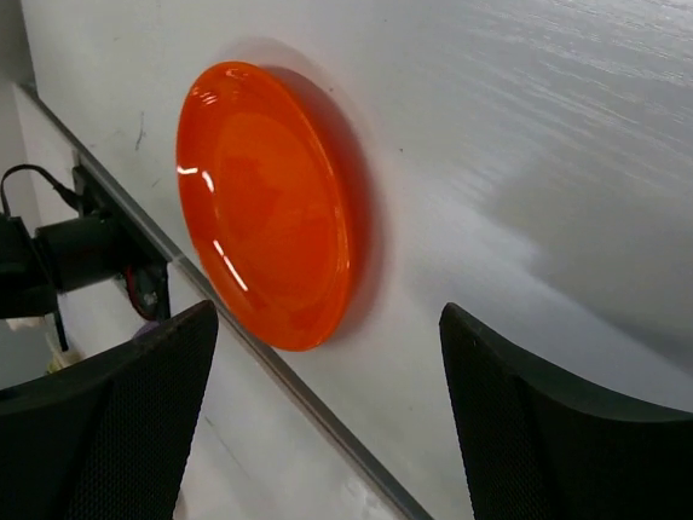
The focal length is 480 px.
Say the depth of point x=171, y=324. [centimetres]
Approx. 12.1 cm.
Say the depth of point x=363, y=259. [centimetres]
Approx. 21.9 cm.
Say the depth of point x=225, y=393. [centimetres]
Approx. 38.0 cm.
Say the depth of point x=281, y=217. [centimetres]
Approx. 24.3 cm.
